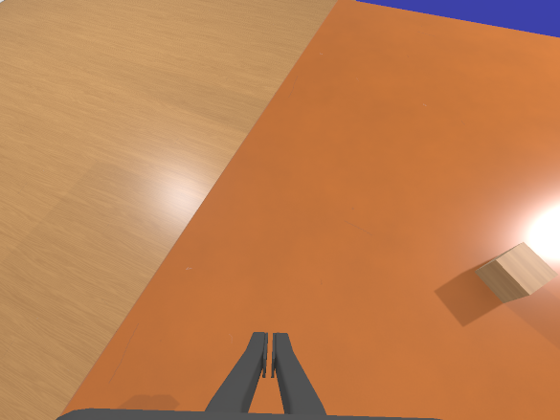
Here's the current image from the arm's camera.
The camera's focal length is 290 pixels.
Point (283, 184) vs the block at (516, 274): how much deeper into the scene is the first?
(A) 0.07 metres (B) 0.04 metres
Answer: (A) 0.07 metres
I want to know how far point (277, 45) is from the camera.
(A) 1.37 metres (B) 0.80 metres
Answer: (A) 1.37 metres
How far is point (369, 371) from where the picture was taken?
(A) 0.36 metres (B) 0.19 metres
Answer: (B) 0.19 metres
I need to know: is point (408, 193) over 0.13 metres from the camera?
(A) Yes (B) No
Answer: (A) Yes
